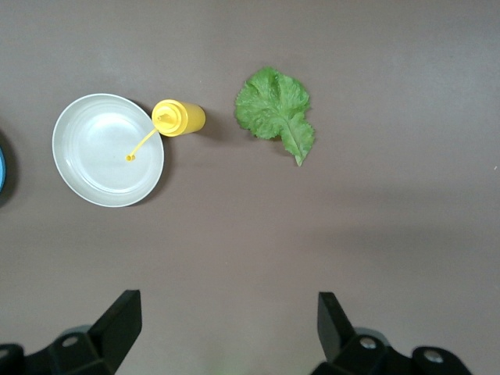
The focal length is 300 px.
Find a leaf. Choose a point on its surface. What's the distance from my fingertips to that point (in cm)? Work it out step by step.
Where the fingertips would meet: at (232, 298), depth ≈ 16.4 cm
Leaf: at (273, 99), depth ≈ 50.9 cm
Forward = object depth - fingertip depth = 50.9 - 16.4 = 34.5 cm
Right of the fingertips ≈ 4.8 cm
Down from the fingertips ≈ -21.0 cm
Straight-line distance = sqrt(forward^2 + right^2 + down^2) = sqrt(34.5^2 + 4.8^2 + (-21.0)^2) = 40.7 cm
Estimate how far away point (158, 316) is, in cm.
62.3
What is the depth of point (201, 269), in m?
0.59
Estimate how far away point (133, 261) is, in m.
0.60
